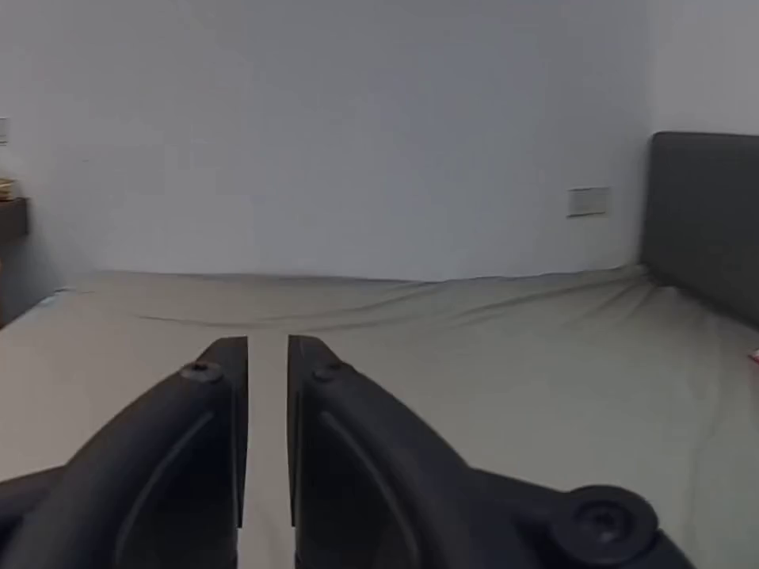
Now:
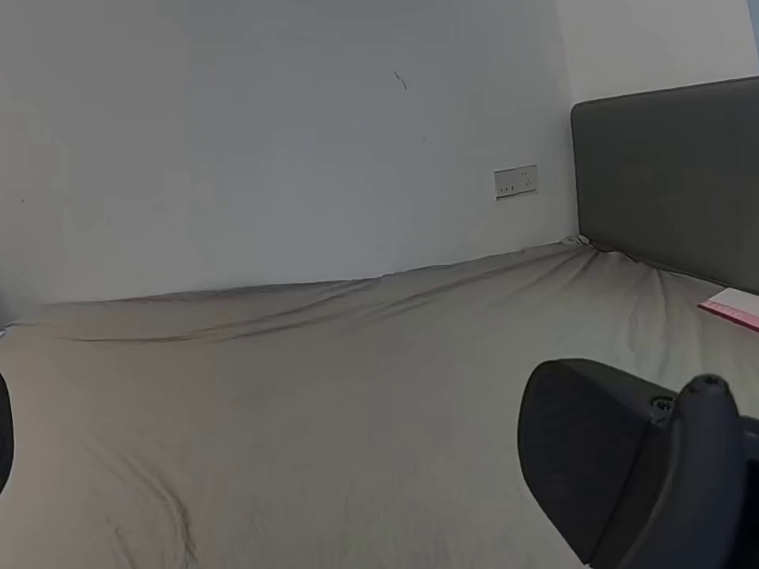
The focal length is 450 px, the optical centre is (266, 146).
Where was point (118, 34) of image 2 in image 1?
out of view
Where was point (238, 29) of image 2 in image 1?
[335, 9]
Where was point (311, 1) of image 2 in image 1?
out of view
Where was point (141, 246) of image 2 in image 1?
[207, 221]
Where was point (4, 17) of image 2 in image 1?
out of view
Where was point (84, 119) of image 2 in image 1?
[161, 83]
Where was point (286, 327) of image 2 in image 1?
[356, 326]
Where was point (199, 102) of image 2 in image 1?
[286, 80]
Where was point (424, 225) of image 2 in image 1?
[495, 234]
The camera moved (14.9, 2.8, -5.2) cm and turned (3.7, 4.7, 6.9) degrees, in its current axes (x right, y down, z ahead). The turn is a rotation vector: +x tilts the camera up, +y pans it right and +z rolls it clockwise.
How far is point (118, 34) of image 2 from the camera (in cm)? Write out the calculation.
Same point in image 1: out of view, so can't triangulate
Depth ~ 148.1 cm
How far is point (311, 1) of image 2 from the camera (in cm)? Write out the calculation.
Same point in image 1: out of view, so can't triangulate
Depth ~ 147.0 cm
